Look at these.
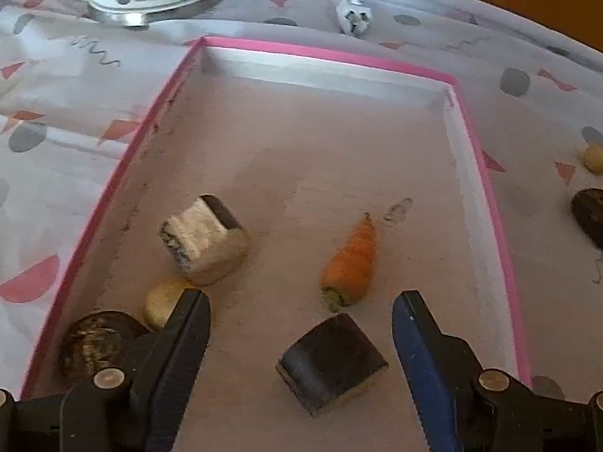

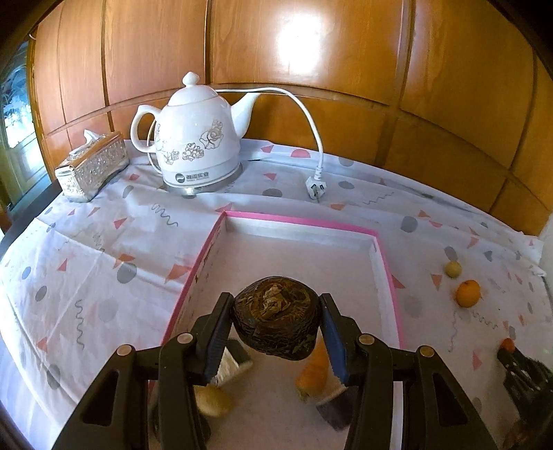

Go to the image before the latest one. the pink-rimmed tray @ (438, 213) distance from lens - 22.5 cm
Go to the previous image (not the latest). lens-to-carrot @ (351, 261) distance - 17.9 cm
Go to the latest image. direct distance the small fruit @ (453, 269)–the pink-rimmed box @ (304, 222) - 23.4 cm
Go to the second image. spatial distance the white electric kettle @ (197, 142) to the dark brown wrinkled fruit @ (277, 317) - 26.9 cm
